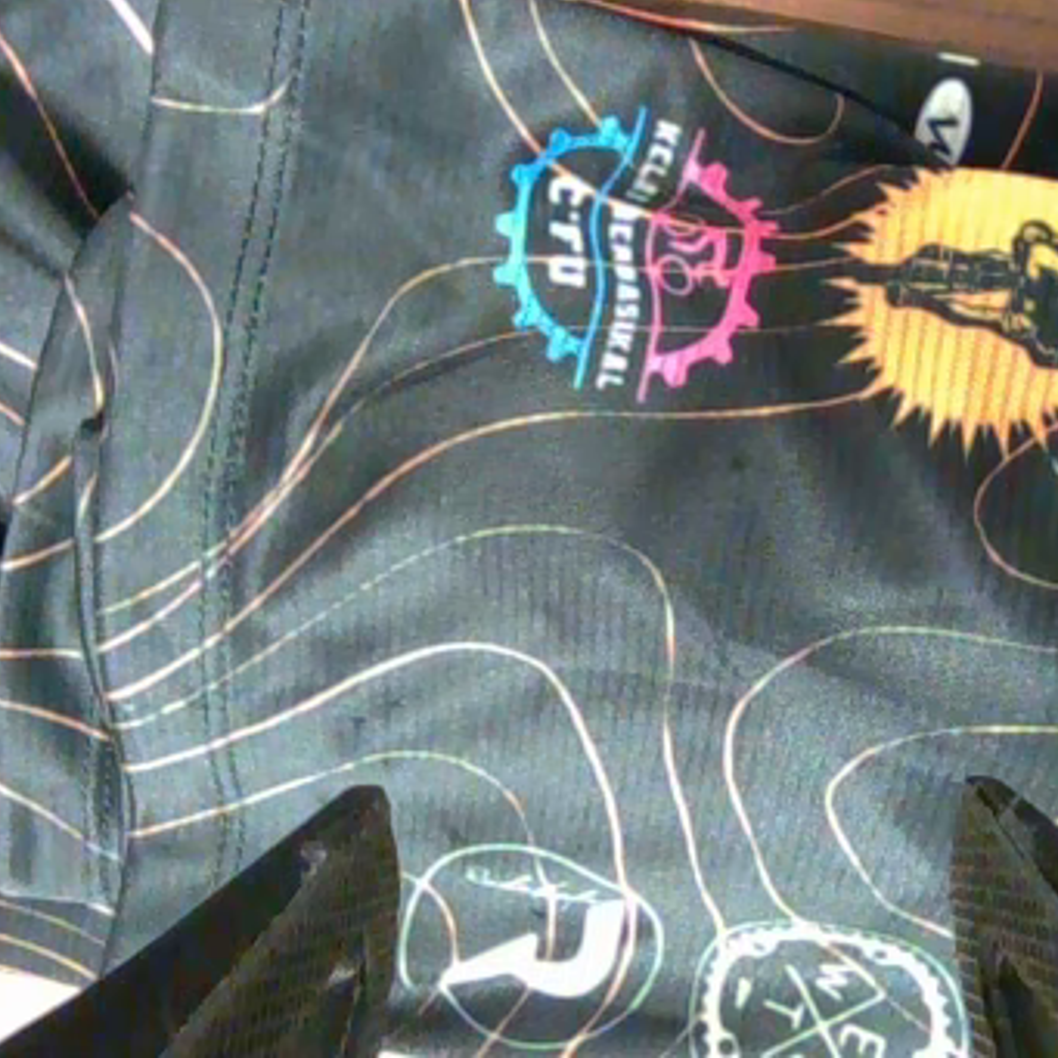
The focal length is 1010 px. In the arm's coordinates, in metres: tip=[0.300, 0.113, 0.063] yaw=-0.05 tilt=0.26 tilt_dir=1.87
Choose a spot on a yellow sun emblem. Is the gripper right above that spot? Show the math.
Yellow sun emblem: at (997, 286)
Spot straight below the gripper: (697, 683)
Offset right in the image ≈ 0.036 m
Offset up in the image ≈ 0.054 m
Image right, in the arm's axes = (cos(yaw), sin(yaw)) = (cos(-0.05), sin(-0.05)) = (0.999, -0.050)
Image up, in the arm's axes = (-sin(yaw), cos(yaw)) = (0.050, 0.999)
Move = offset right * image right + offset up * image up = 0.036 * (0.999, -0.050) + 0.054 * (0.050, 0.999) = (0.039, 0.052) m
Goal = tip + move = (0.300, 0.113) + (0.039, 0.052) = (0.339, 0.165) m
Length of the move = sqrt(0.039^2 + 0.052^2) = 0.065 m
Lined up (within 0.02 m)? 0.065 >= 0.02, so no
